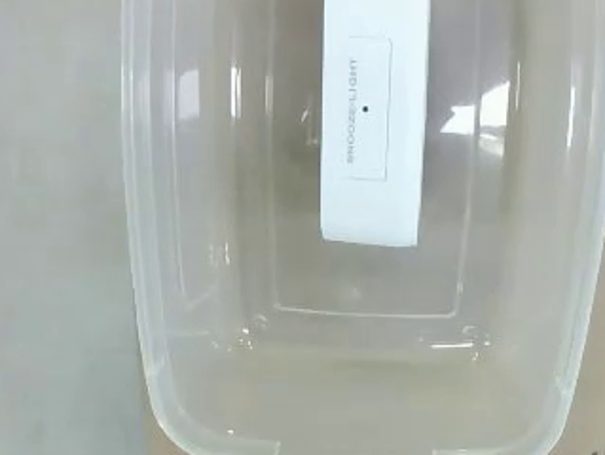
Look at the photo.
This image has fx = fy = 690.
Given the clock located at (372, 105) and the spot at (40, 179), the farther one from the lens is the spot at (40, 179).
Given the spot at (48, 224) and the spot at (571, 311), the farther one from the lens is the spot at (48, 224).
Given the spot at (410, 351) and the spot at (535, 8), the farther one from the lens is the spot at (410, 351).
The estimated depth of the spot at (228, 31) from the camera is 0.374m.
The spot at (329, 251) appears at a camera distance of 0.404m.
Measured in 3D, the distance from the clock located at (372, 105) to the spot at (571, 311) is 0.134m.
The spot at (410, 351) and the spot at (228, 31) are 0.219m apart.
